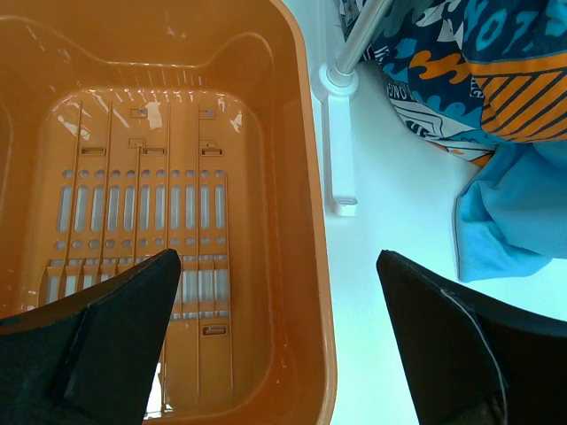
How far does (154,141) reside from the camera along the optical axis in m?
0.39

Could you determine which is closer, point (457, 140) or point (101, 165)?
point (101, 165)

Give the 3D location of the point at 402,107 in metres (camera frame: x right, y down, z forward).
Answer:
(0.147, -0.135, 0.429)

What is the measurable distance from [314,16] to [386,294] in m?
0.48

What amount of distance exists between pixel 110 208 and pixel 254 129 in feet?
0.60

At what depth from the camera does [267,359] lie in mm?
350

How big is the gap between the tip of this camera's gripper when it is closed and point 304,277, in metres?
0.12

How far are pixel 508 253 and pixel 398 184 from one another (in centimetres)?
15.3

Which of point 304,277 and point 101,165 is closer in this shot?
point 304,277

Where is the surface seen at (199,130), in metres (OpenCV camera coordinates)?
(-0.100, -0.100, 0.404)

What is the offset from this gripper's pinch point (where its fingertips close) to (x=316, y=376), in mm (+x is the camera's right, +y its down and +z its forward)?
(23, 87, 77)

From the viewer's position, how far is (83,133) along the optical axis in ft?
1.24

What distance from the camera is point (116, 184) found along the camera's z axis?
0.37 meters

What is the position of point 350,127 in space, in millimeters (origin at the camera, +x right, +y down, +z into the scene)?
(83, -111, 438)

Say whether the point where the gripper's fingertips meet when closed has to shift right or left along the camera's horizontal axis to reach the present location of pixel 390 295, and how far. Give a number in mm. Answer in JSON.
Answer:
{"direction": "right", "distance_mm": 45}

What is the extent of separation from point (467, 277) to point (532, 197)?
4.59 inches

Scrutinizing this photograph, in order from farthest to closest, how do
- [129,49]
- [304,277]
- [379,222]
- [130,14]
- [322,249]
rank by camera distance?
[379,222], [129,49], [130,14], [304,277], [322,249]

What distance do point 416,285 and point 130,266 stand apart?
0.31m

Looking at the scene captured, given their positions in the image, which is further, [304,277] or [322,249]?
[304,277]

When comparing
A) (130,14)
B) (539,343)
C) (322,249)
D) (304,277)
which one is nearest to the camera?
(539,343)

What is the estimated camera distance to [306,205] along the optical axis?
0.830 ft

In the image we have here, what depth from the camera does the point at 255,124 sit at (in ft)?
1.35

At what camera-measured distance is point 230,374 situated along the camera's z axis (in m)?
0.34

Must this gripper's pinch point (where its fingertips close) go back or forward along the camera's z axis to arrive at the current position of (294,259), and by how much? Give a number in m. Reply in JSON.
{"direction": "forward", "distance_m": 0.142}

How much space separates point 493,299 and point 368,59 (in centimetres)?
47.3

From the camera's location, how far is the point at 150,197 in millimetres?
375

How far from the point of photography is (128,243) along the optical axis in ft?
1.17
